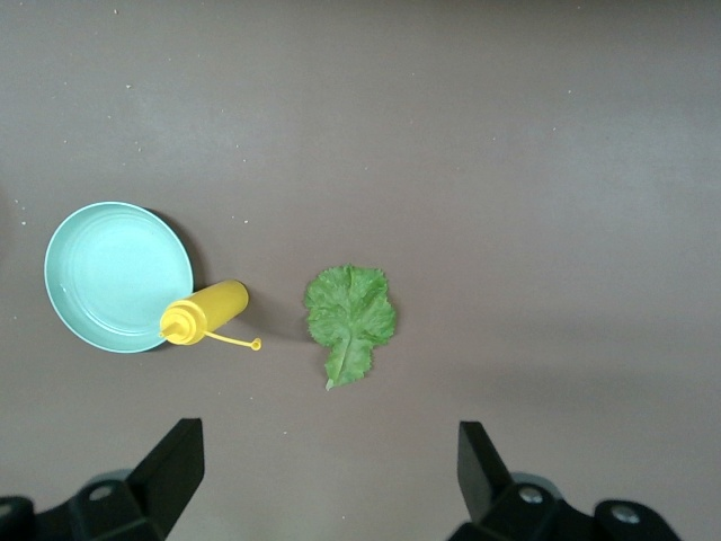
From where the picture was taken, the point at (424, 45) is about fifty-two centimetres away.
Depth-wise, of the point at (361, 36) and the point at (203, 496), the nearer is the point at (361, 36).
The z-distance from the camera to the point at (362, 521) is sixty-two centimetres.
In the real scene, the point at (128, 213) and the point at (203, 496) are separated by forty-one centimetres, point to point.
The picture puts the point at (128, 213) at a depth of fifty-six centimetres.
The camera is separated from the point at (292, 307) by fifty-eight centimetres.
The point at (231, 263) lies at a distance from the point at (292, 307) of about ten centimetres.
